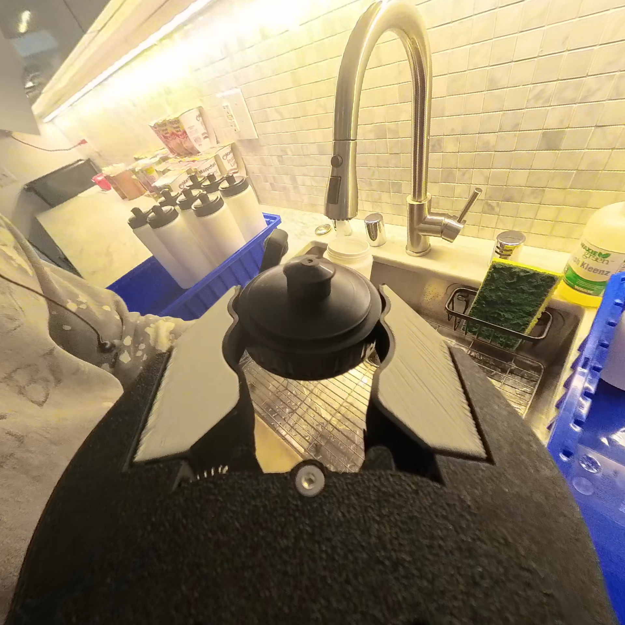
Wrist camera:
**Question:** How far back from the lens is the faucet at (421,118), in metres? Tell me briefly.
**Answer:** The faucet at (421,118) appears at a camera distance of 0.396 m.

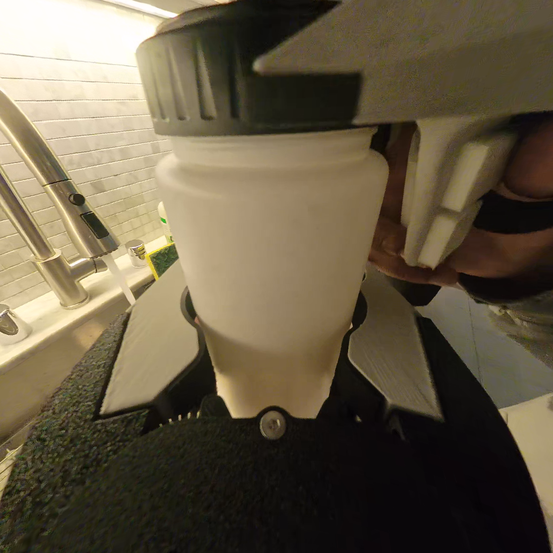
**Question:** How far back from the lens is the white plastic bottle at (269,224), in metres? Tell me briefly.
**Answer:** The white plastic bottle at (269,224) appears at a camera distance of 0.055 m.

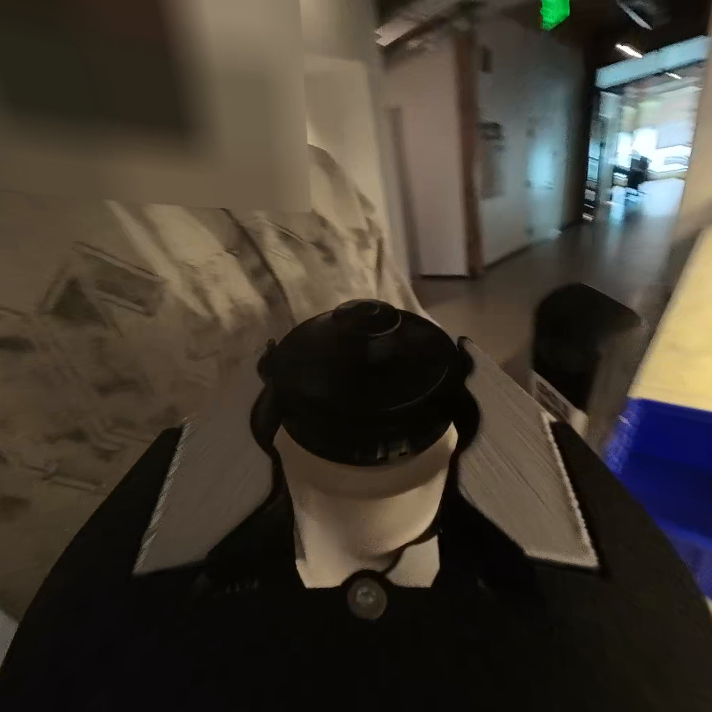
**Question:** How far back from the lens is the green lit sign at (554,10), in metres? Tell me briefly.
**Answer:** The green lit sign at (554,10) appears at a camera distance of 3.134 m.

